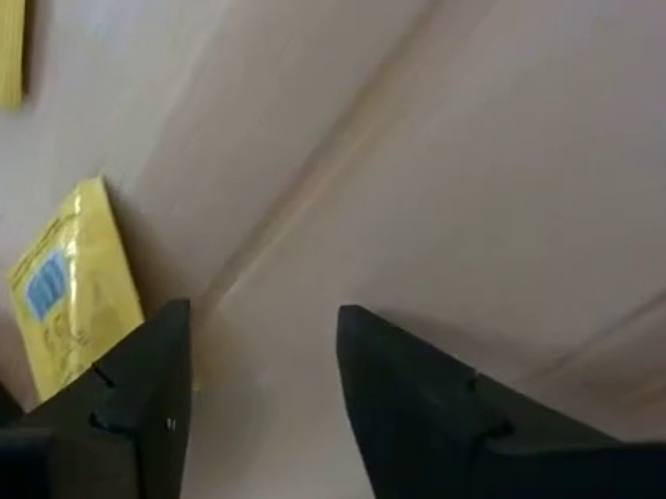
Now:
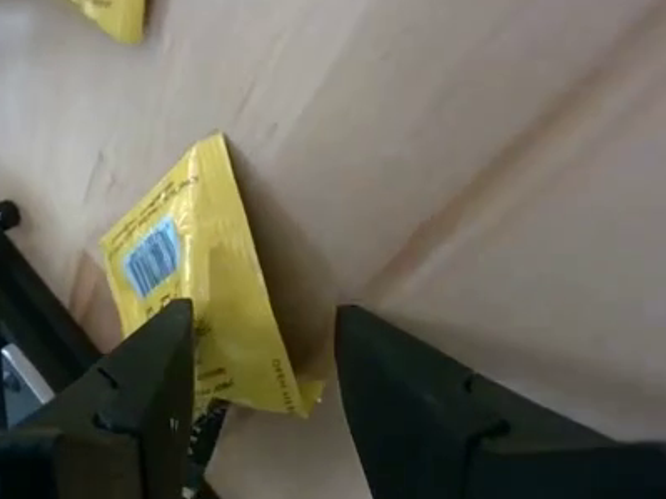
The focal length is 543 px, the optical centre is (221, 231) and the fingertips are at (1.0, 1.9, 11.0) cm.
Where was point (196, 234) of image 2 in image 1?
[78, 260]
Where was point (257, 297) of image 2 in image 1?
[130, 309]
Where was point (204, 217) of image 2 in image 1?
[85, 245]
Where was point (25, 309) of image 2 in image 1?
out of view
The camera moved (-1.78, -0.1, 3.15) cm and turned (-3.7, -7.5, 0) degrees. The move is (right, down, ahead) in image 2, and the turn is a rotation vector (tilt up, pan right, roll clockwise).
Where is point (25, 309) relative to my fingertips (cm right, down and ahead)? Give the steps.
In image 1: out of view, so can't triangulate
Depth: about 19.1 cm
Right of the camera = (x - centre x) * depth / focal length = (25 - 221) * 19.1 / 543 = -6.9 cm
Down from the camera = (y - centre y) * depth / focal length = (309 - 231) * 19.1 / 543 = 2.7 cm
From the fingertips = (right, down, depth) - fingertips = (-6.9, 2.7, 19.1) - (1.0, 1.9, 11.0) = (-7.9, 0.8, 8.1) cm
Would closing now pinch that exact spot? no
